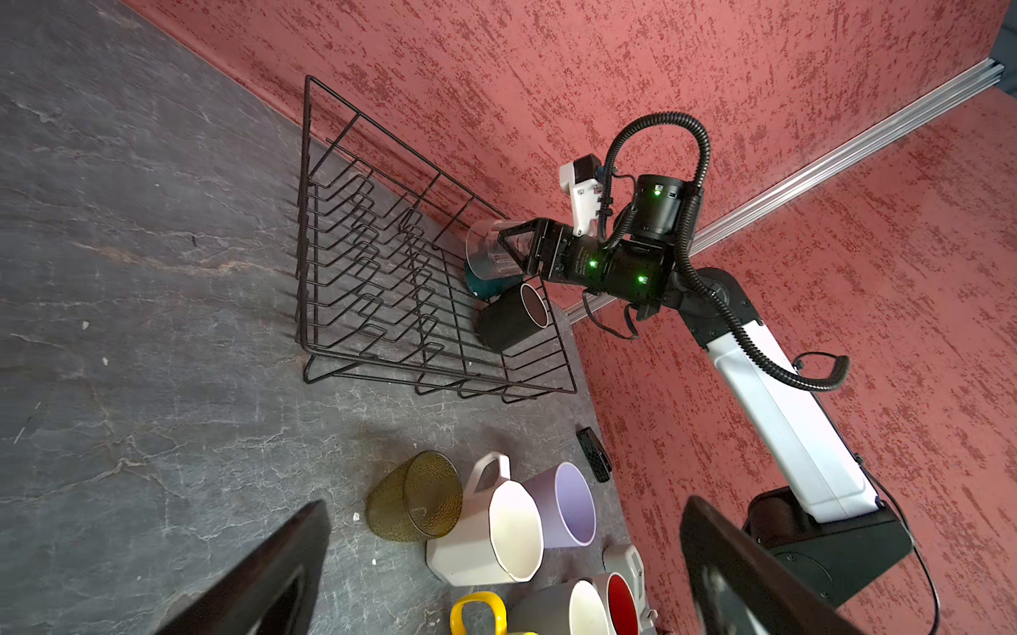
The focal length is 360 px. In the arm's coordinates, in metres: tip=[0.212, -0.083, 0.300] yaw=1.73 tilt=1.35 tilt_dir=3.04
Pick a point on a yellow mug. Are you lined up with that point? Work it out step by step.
Yellow mug: at (482, 596)
Where the gripper would land if it went straight down: (161, 624)
Error right in the image ~ 0.230 m
Error up in the image ~ 0.029 m
Image right, in the arm's axes = (cos(yaw), sin(yaw)) = (cos(1.73), sin(1.73)) = (-0.159, 0.987)
Image up, in the arm's axes = (-sin(yaw), cos(yaw)) = (-0.987, -0.159)
Move = error right * image right + error up * image up = 0.230 * (-0.159, 0.987) + 0.029 * (-0.987, -0.159) = (-0.065, 0.222) m
New position = tip + move = (0.212, -0.083) + (-0.065, 0.222) = (0.147, 0.139) m
Distance to move = sqrt((-0.065)**2 + 0.222**2) = 0.231 m
Lined up (within 0.02 m)? 0.231 >= 0.02, so no
